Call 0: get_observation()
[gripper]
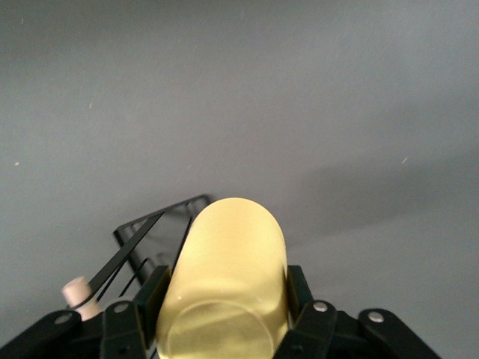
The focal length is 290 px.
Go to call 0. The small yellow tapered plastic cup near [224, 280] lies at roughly five inches from the camera.
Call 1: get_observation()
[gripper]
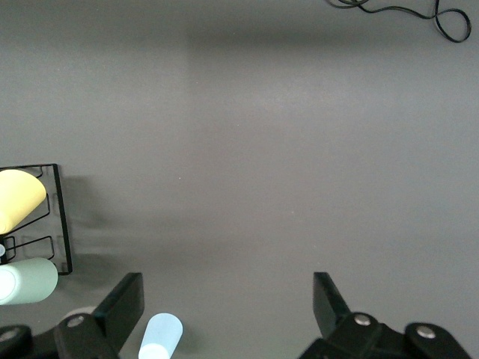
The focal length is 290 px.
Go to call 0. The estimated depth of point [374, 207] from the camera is fourteen inches.
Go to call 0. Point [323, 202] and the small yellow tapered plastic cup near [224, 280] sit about ten inches from each other.
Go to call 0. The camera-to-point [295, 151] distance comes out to fourteen inches.
